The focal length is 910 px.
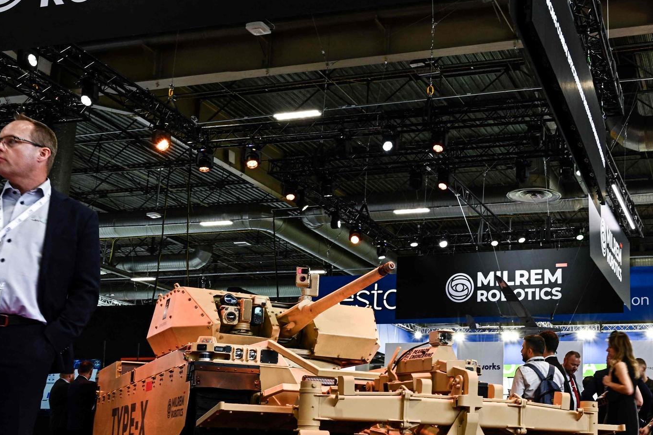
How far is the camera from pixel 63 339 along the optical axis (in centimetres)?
332

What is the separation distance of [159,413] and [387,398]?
109 inches

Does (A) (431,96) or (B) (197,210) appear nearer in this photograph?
(A) (431,96)

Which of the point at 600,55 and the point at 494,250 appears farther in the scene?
the point at 494,250

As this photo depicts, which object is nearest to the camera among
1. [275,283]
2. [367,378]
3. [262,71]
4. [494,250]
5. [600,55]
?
[367,378]

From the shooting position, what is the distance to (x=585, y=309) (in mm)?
15068

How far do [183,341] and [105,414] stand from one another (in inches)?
119

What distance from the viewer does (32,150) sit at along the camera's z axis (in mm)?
3440

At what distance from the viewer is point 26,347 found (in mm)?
3232

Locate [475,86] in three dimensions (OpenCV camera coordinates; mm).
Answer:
(2748, -2413, 16652)

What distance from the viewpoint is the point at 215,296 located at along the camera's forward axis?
31.0ft

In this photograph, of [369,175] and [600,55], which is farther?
[369,175]

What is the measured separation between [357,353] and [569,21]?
13.6ft

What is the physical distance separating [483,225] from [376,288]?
407 cm

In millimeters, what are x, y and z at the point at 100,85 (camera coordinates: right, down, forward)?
(-3346, -1962, 14464)

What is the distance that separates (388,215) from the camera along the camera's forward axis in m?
22.5

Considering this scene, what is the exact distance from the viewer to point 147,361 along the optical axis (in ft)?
34.5

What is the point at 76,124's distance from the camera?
16494 millimetres

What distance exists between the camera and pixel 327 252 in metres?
25.7

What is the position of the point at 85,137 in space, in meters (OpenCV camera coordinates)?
(-4.68, -1.55, 18.96)

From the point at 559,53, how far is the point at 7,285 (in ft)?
13.8

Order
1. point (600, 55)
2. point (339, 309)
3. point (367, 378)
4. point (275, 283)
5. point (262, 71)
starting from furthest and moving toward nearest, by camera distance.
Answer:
point (275, 283)
point (262, 71)
point (600, 55)
point (339, 309)
point (367, 378)

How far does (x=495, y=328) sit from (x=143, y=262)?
37.0 feet
